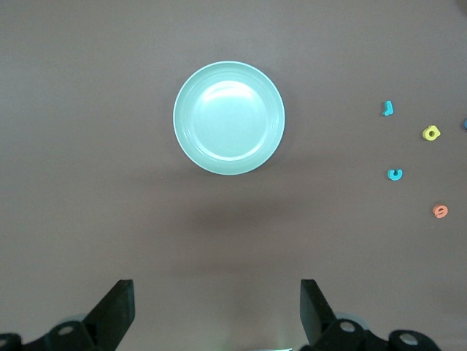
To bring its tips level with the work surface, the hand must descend 388 millimetres.
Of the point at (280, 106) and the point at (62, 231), the point at (62, 231) is lower.
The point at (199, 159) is 18 millimetres above the work surface.
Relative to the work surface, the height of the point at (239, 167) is 17 millimetres.
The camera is 533 millimetres above the work surface.
